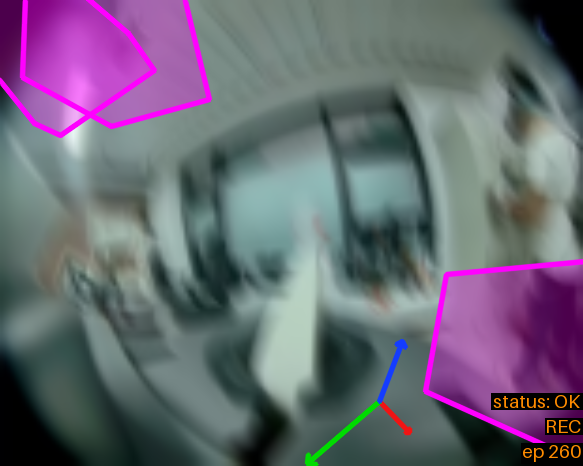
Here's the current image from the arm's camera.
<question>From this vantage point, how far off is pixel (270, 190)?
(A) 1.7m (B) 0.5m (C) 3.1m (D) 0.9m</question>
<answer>(A) 1.7m</answer>
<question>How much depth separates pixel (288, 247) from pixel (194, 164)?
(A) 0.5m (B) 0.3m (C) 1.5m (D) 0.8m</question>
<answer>(A) 0.5m</answer>
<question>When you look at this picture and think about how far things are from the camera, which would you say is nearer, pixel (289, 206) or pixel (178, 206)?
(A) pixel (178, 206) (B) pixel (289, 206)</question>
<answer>(B) pixel (289, 206)</answer>
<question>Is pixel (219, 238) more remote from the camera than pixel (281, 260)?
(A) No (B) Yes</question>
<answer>(A) No</answer>
